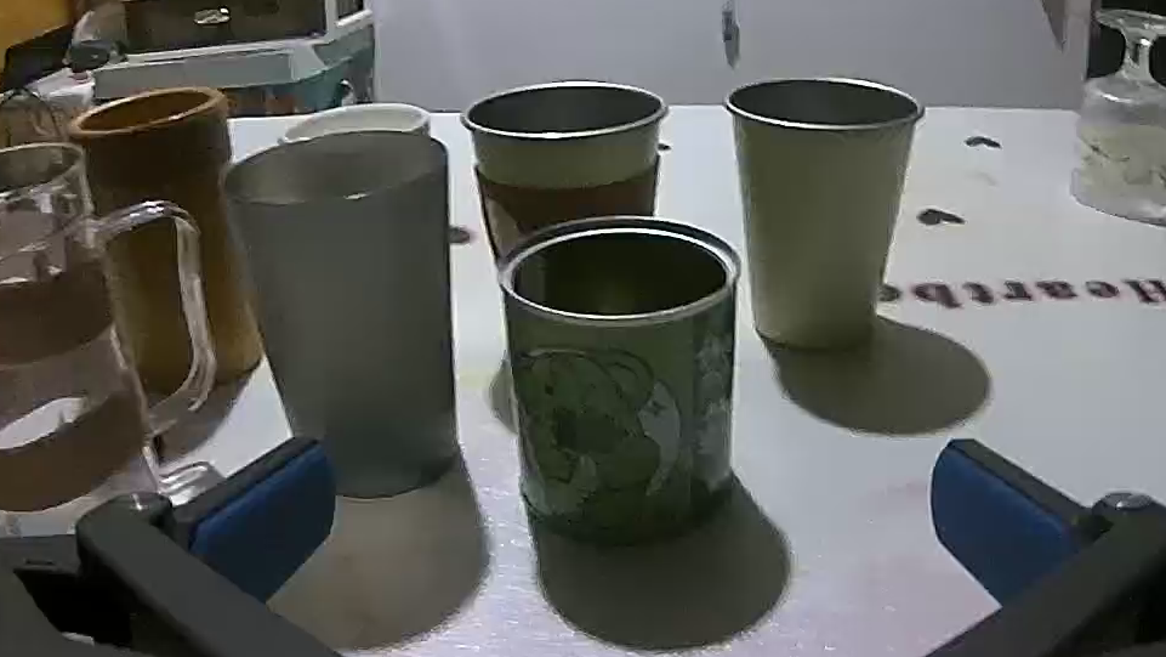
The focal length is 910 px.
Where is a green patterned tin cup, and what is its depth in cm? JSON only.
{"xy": [624, 383], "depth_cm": 24.7}
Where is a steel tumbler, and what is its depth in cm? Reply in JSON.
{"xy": [824, 207], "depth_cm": 34.5}
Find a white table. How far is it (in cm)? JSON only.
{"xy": [1061, 346], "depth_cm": 36.7}
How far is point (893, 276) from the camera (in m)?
0.440
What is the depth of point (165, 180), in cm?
31.5
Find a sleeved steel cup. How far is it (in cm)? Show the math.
Pixel: (566, 170)
Edges: (477, 181), (658, 144)
Span in pixels = √((658 − 477)² + (181 − 144)²) = 185 px
Physical span ≈ 7.1 cm
Distance from the camera = focal length × physical span / span in pixels = 910 × 7.1 / 185 = 34.9 cm
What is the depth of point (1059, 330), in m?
0.382
